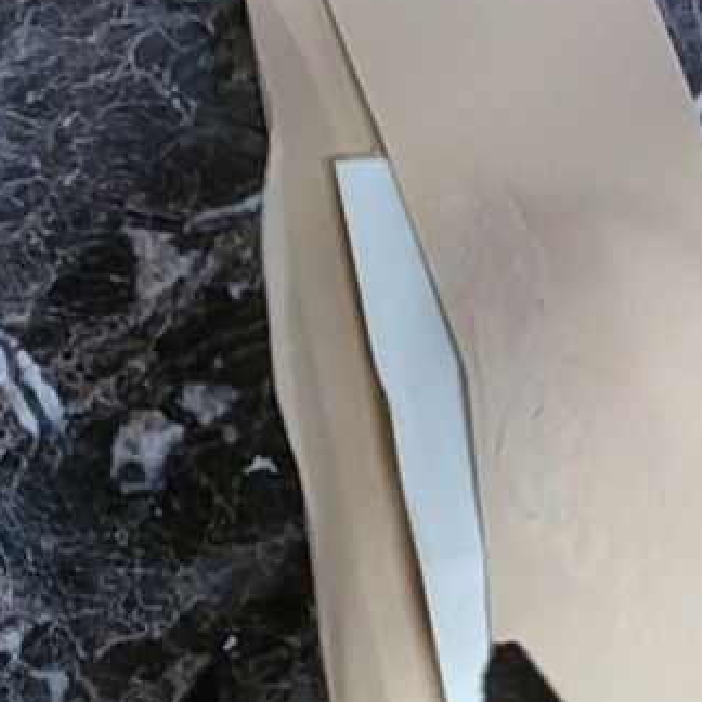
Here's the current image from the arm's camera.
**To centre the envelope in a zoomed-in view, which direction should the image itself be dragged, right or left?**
left

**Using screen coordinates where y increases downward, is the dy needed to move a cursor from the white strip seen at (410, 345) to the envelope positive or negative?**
negative

